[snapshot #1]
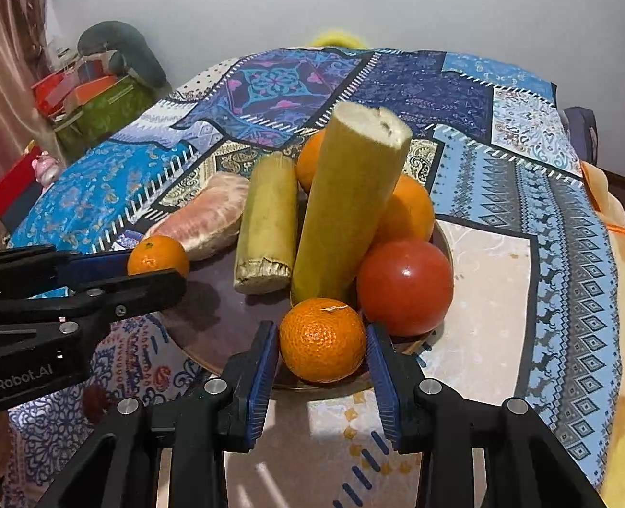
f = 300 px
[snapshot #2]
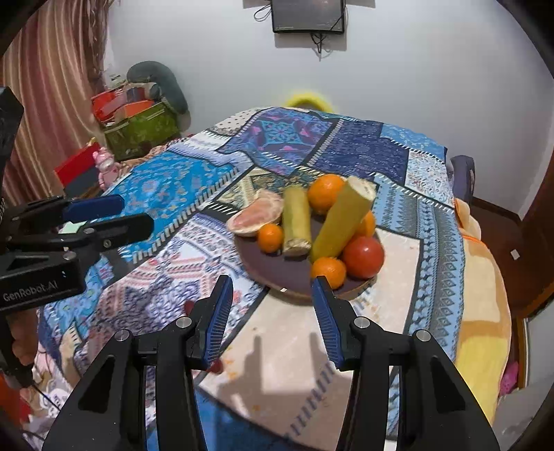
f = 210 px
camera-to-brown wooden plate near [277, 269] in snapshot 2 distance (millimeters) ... 244
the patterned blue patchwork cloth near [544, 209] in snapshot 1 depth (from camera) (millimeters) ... 197
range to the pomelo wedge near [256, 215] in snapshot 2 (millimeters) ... 274
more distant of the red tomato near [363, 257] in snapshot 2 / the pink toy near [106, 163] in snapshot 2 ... pink toy
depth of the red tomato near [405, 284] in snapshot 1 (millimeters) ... 123
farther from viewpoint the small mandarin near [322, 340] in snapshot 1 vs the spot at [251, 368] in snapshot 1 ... small mandarin near [322, 340] in snapshot 1
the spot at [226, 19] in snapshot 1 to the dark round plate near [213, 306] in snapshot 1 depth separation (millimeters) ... 793
